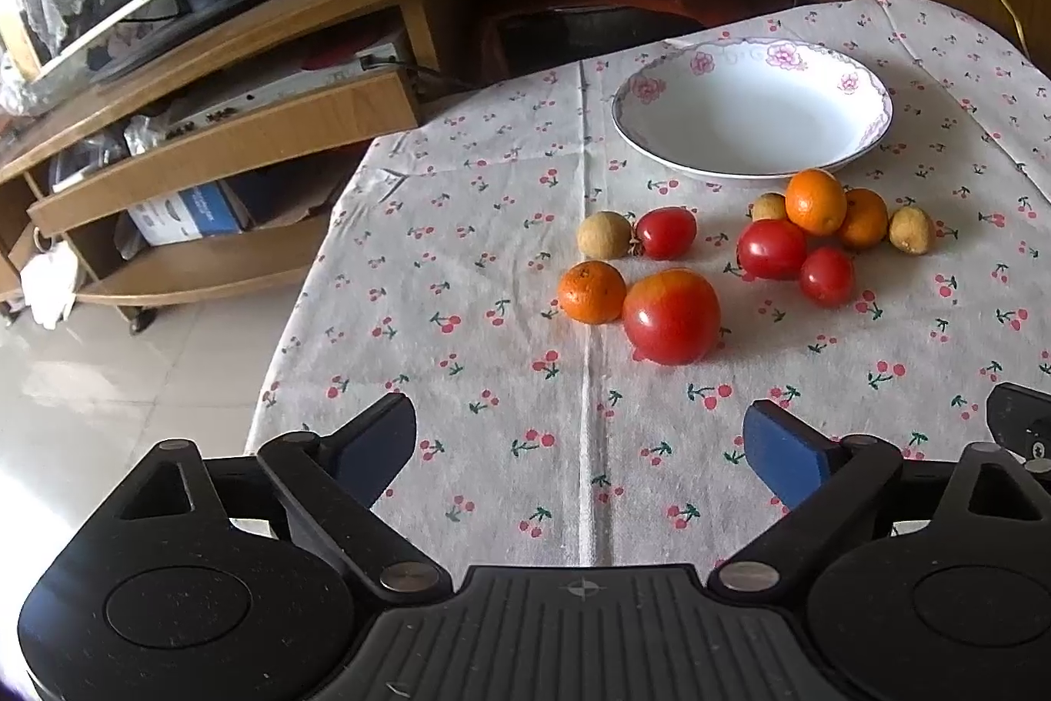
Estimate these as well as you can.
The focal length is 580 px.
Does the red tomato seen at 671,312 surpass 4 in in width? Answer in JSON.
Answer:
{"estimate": false}
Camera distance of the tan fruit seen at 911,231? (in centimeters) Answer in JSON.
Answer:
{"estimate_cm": 25.7}
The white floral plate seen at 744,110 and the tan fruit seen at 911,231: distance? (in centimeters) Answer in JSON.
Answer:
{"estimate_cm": 16.8}
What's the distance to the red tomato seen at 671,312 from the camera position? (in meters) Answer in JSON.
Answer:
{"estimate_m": 0.236}
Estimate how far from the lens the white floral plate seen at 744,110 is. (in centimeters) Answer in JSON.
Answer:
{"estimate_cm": 38.6}
